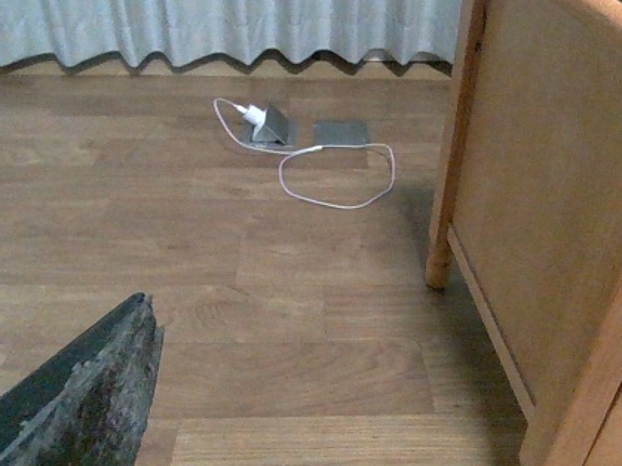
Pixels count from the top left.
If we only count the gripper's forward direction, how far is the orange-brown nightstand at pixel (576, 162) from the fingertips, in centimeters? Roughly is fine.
33

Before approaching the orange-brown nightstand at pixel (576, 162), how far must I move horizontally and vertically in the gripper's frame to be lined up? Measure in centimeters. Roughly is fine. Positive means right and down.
17, 13

